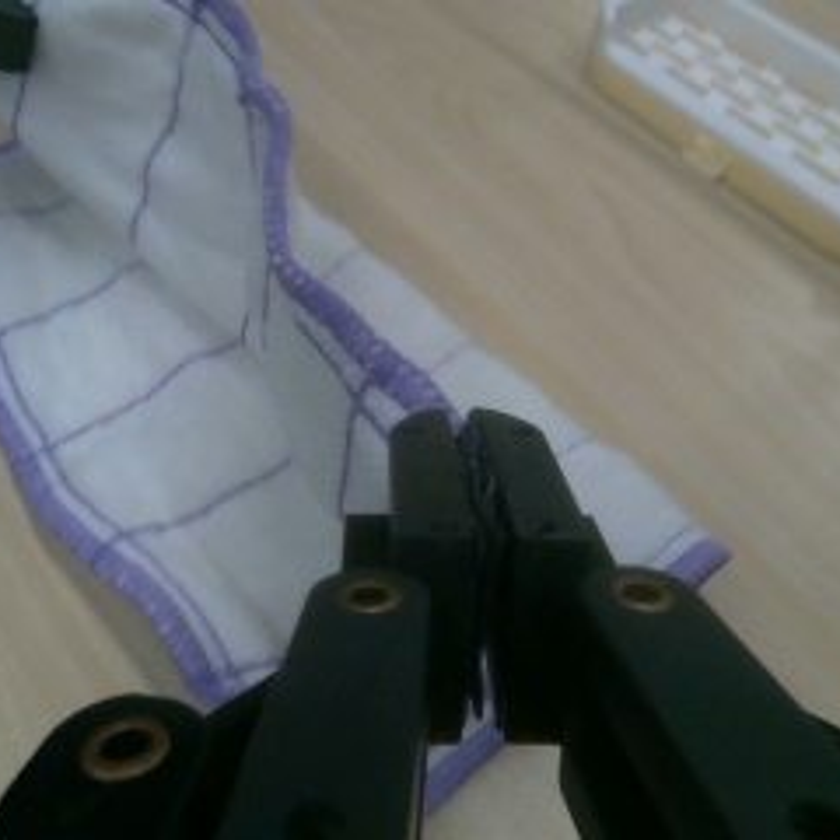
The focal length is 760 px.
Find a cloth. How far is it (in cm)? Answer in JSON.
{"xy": [204, 351], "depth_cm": 22.4}
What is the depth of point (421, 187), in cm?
27.6
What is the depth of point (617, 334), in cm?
24.1
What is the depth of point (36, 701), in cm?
17.2
